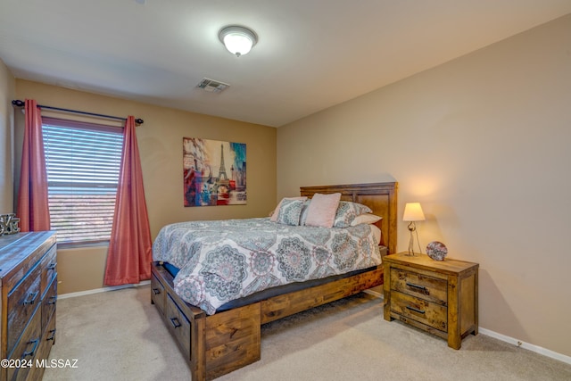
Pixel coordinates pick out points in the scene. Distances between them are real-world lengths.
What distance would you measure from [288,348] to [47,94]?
384 centimetres

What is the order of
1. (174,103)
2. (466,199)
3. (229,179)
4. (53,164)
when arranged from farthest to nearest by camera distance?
(229,179) > (174,103) > (53,164) > (466,199)

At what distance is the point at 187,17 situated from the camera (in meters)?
1.93

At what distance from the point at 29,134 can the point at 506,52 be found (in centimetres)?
482

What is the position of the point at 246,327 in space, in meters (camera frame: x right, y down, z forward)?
(-0.28, 0.98, 1.87)

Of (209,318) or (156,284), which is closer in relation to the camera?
(209,318)

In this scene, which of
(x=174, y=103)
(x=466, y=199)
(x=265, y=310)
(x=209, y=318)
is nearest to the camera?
(x=209, y=318)

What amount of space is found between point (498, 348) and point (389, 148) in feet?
6.92

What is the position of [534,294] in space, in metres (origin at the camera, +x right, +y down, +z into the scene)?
(1.97, 0.83, 2.06)

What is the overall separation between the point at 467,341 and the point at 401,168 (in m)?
1.74

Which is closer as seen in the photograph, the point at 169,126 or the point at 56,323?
the point at 56,323

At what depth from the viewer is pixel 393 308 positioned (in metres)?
2.52

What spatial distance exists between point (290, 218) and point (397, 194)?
1299 millimetres

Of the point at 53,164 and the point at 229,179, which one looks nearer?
the point at 53,164

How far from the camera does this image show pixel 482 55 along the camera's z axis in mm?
2381

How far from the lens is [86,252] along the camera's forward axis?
3.31 metres

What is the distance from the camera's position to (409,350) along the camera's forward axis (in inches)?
81.0

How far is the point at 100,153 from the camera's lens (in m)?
3.43

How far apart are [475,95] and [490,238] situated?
1.31 m

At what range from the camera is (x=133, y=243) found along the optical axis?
347 cm

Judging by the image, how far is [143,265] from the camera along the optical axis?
3.54 m

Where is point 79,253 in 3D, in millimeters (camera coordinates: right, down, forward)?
(-2576, 793, 3268)

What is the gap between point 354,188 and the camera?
3498mm
